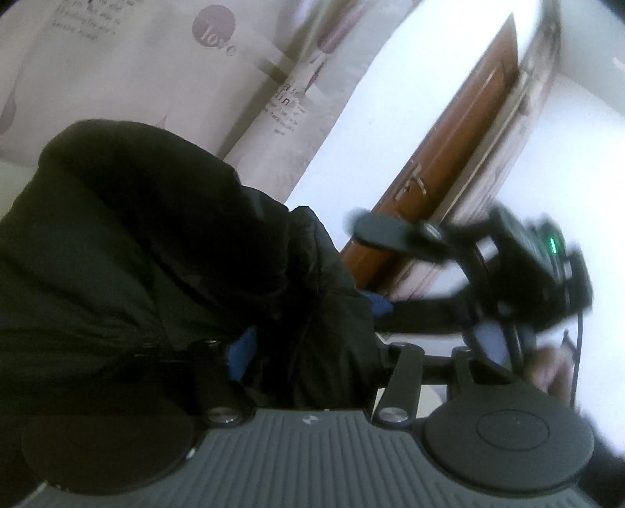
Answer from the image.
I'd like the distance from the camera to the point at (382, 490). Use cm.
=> 3.8 centimeters.
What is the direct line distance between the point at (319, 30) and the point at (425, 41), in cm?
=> 43.8 centimeters.
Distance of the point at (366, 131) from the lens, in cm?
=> 73.3 centimeters.
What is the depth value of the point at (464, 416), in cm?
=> 5.4 centimeters.
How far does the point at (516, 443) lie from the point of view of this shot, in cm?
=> 4.1 centimeters.
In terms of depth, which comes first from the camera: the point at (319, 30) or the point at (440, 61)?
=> The point at (319, 30).
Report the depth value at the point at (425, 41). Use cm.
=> 62.2 centimeters.
